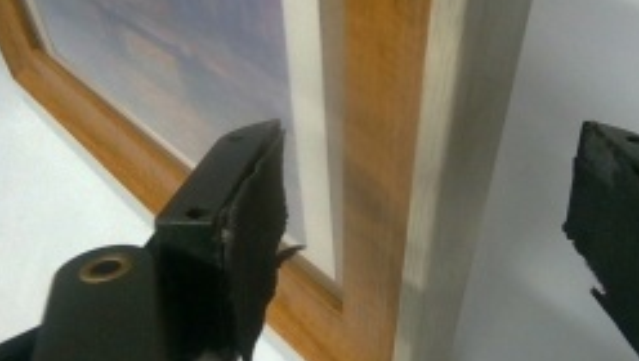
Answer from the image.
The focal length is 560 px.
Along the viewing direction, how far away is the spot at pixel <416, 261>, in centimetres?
It's 9.1 centimetres away.
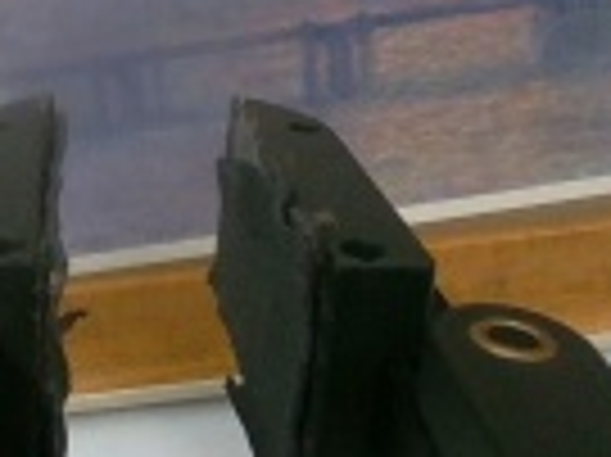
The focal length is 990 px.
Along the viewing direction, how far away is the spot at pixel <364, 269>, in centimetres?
It's 7.8 centimetres away.
